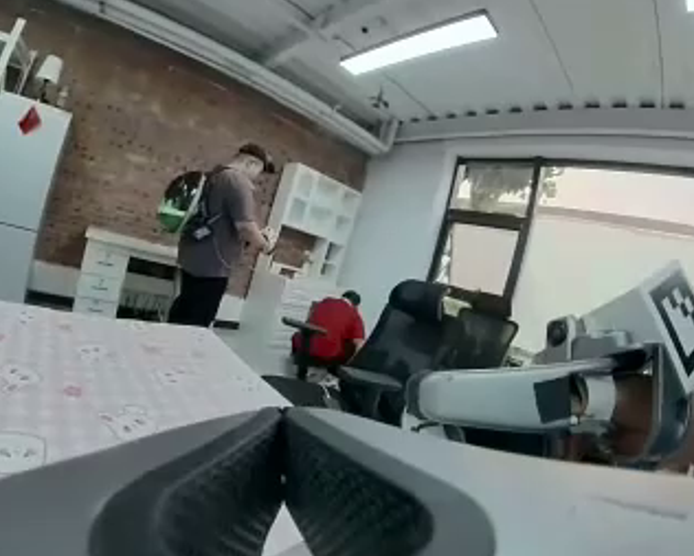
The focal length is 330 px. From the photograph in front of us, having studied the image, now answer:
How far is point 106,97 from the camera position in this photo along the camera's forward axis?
77.61 inches

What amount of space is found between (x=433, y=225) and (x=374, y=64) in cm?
180.5

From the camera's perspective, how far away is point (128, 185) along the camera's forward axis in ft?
7.457

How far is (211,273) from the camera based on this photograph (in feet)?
5.882

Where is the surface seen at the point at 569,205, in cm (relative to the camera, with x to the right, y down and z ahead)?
(212.0, -63.7, 290.5)

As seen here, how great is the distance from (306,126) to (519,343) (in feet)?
9.933

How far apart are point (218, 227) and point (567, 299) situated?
2.957 meters

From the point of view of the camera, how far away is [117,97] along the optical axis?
2.030 meters

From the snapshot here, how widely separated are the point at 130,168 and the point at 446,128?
10.567 ft

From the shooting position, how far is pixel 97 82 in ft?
6.196

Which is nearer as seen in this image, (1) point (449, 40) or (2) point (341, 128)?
(1) point (449, 40)

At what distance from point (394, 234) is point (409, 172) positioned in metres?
0.755

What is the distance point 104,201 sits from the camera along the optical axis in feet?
7.123

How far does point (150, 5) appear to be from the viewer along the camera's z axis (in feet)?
6.743

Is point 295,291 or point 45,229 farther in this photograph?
point 295,291

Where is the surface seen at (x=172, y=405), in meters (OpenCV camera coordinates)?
(-0.293, 0.228, 0.505)

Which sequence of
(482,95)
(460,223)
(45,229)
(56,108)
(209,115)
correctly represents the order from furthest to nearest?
(460,223)
(482,95)
(209,115)
(45,229)
(56,108)

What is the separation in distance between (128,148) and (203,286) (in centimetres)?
149.6

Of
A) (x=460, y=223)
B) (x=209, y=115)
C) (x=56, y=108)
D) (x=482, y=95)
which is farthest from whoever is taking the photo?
(x=460, y=223)

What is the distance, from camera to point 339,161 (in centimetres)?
371.3

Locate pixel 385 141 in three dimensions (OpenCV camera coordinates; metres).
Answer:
(0.481, -1.569, 3.704)

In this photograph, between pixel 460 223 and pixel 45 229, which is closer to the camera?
pixel 45 229

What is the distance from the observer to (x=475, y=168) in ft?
11.384
